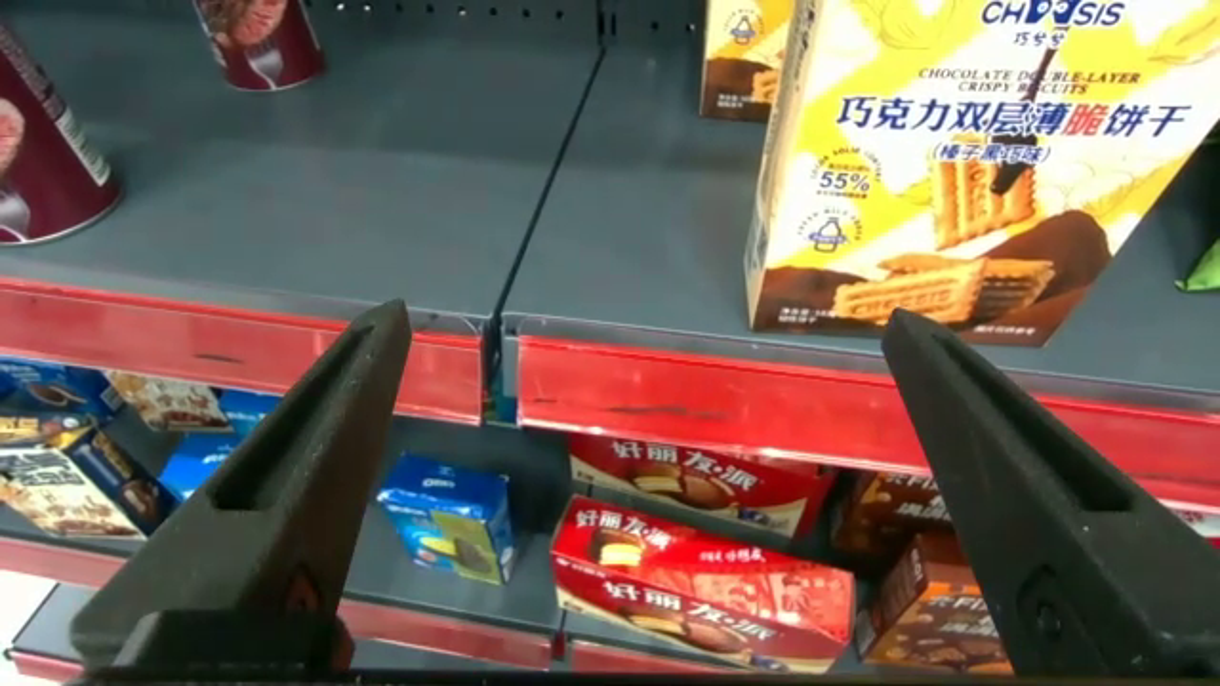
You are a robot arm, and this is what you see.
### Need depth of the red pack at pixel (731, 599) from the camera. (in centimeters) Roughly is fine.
I'd say 49 cm.

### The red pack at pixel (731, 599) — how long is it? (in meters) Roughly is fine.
About 0.24 m.

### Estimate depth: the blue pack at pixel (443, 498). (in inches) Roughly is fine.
It's about 21 in away.

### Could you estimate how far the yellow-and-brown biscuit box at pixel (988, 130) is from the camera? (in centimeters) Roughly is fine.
Around 19 cm.

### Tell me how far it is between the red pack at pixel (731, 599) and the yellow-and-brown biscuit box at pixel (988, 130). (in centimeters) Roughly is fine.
Approximately 41 cm.

